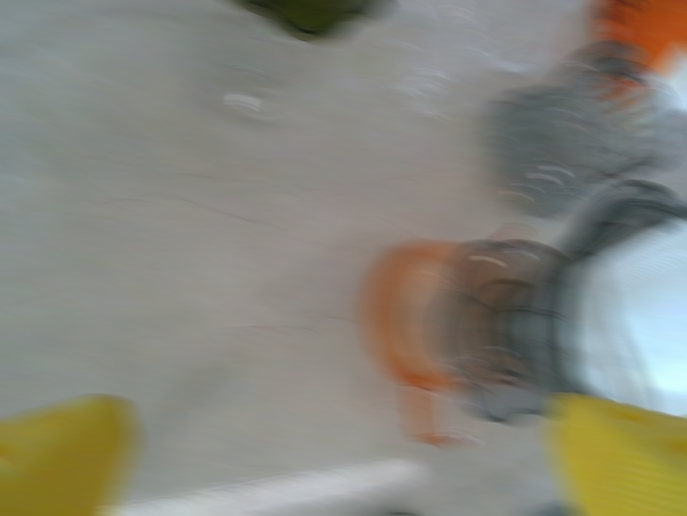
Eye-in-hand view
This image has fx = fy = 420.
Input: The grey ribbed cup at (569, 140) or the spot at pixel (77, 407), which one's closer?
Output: the spot at pixel (77, 407)
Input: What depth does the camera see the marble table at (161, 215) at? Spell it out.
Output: twenty-five centimetres
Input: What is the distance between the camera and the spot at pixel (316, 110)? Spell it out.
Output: thirty centimetres
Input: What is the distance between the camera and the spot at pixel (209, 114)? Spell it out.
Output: twenty-seven centimetres
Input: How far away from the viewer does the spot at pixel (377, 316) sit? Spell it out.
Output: twenty-nine centimetres
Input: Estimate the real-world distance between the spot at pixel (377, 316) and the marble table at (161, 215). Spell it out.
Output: fifteen centimetres
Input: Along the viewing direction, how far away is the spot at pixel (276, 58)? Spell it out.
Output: twenty-nine centimetres
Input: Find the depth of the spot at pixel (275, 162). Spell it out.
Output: twenty-eight centimetres
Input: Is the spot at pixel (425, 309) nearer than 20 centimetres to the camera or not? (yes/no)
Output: no
